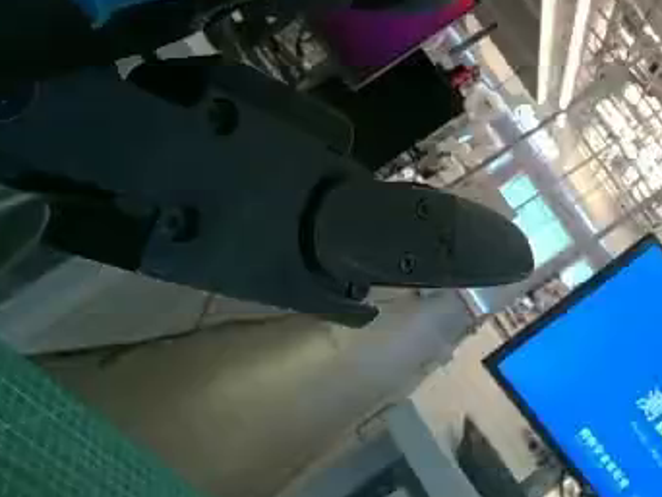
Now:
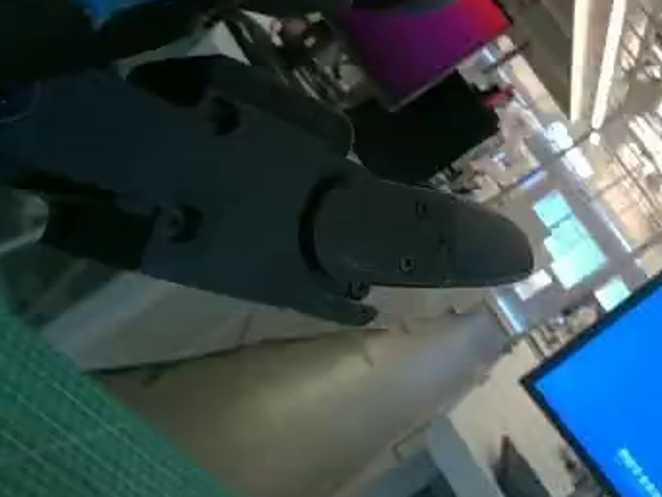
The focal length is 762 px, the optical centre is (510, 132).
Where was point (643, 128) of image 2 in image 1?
[610, 111]
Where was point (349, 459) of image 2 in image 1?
[311, 440]
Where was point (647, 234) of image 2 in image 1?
[612, 216]
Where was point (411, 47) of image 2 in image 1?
[374, 24]
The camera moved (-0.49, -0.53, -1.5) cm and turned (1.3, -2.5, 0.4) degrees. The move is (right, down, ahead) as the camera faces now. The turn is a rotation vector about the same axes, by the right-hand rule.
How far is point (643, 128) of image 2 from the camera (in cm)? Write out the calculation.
In image 1: (610, 111)
Lens distortion: small
Without the rotation = (610, 111) rotated by (-1.3, 2.5, -0.4) degrees = (644, 127)
Parallax in x = 644 - 643 = 1 px, too small to triangulate
Depth by eye ≈ 568.6 cm
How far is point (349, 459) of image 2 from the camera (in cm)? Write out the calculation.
In image 1: (311, 440)
Lens distortion: small
Without the rotation = (311, 440) rotated by (-1.3, 2.5, -0.4) degrees = (347, 458)
Parallax in x = 347 - 349 = -2 px, too small to triangulate
Depth by eye ≈ 210.1 cm
